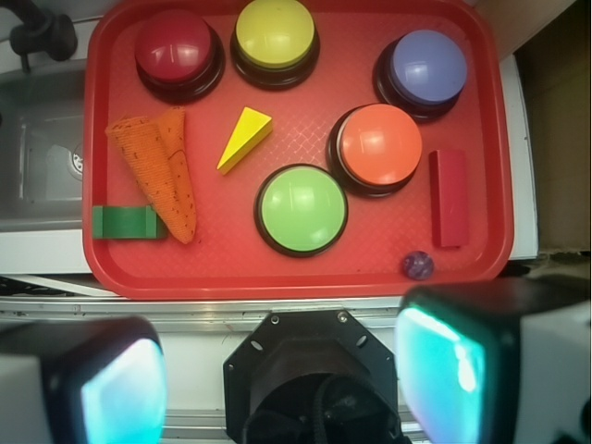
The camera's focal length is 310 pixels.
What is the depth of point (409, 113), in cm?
28.9
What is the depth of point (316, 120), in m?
0.296
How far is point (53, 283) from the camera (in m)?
0.284
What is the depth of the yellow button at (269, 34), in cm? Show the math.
True size: about 7.0 cm
Edge pixels: (236, 34), (314, 34)
Size in pixels = 314 - 236 = 78 px
Depth = focal length * true size / size in pixels = 310 * 7.0 / 78 = 27.8 cm
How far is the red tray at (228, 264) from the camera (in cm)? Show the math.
True size: about 40.9 cm
Edge pixels: (85, 149), (507, 149)
Size in pixels = 507 - 85 = 422 px
Depth = focal length * true size / size in pixels = 310 * 40.9 / 422 = 30.0 cm
